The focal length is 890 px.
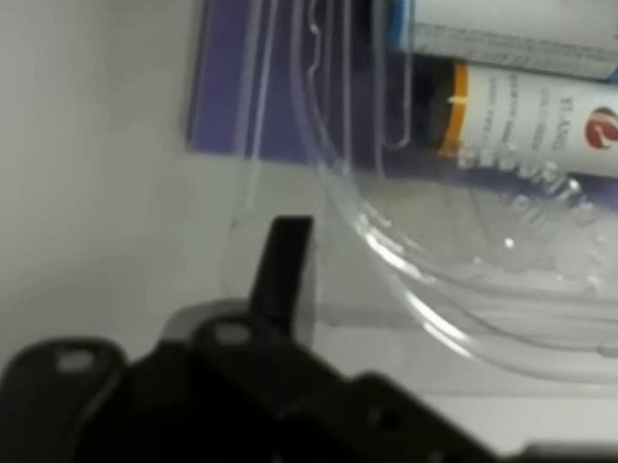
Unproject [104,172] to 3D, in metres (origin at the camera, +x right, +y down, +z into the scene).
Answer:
(-0.050, -0.015, 0.222)

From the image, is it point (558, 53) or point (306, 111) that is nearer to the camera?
point (558, 53)

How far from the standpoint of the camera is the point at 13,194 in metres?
0.224

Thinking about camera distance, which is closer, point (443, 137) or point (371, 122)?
point (443, 137)

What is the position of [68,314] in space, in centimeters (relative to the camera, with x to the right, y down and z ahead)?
(-6.2, 2.1, 24.1)

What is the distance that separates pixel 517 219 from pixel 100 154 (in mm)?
108

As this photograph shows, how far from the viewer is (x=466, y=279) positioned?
0.243 metres

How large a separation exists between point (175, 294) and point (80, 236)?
0.029 meters

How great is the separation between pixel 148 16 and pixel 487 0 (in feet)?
0.256

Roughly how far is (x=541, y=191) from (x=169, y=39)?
10.1 cm

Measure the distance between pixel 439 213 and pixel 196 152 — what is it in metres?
0.065

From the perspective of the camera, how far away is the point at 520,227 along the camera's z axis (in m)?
0.235

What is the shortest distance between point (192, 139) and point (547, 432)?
5.59 inches

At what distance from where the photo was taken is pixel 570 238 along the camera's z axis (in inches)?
9.36

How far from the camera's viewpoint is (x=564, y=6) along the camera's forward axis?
0.594 feet

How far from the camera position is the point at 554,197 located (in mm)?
229

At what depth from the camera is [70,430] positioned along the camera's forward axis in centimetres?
10.0

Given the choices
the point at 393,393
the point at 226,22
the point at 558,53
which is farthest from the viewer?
the point at 226,22

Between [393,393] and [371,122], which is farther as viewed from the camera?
[371,122]

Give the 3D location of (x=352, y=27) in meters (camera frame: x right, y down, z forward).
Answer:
(0.010, -0.046, 0.197)

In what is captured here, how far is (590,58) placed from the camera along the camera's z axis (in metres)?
0.186

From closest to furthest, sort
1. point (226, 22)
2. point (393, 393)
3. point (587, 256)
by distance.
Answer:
1. point (393, 393)
2. point (226, 22)
3. point (587, 256)

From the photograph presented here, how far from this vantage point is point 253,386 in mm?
107
